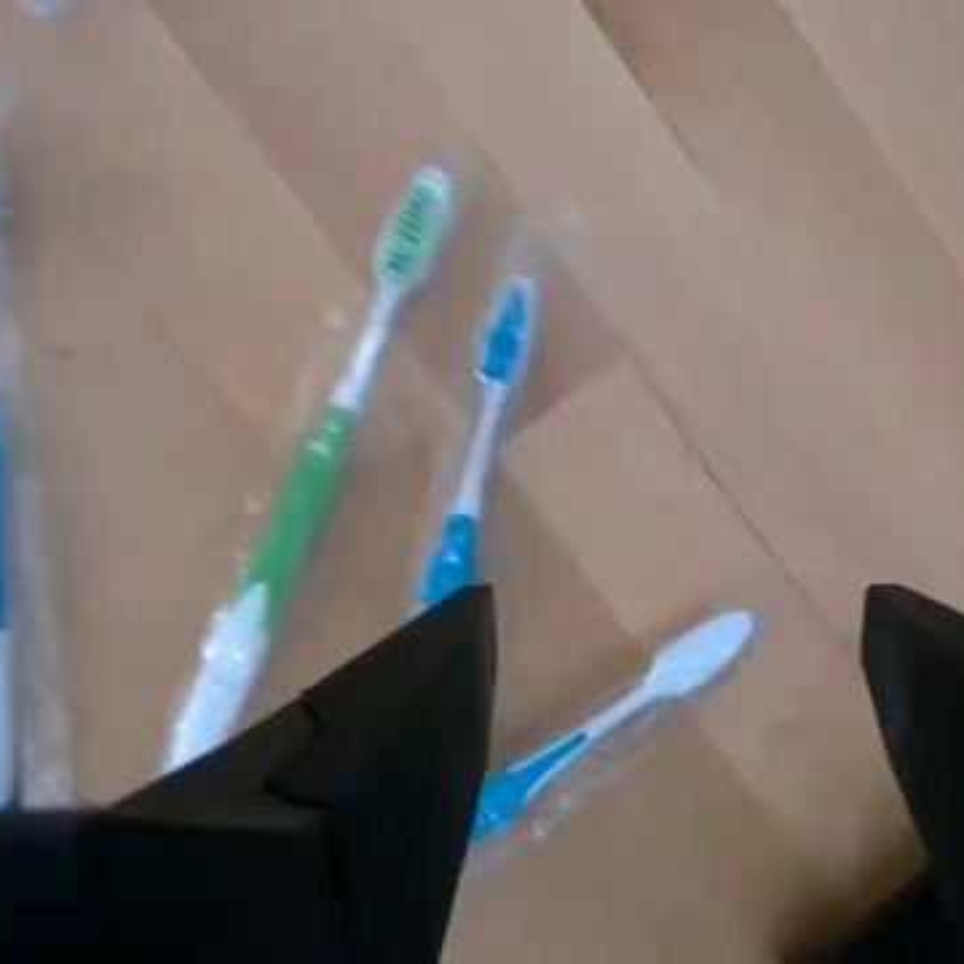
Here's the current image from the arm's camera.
### Which way should the handle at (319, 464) be pushed to move it toward the middle of the photo, left or right?
right

### Which side should I shove the handle from, right or left, so it slides out of the frame across the closer side edge?
right

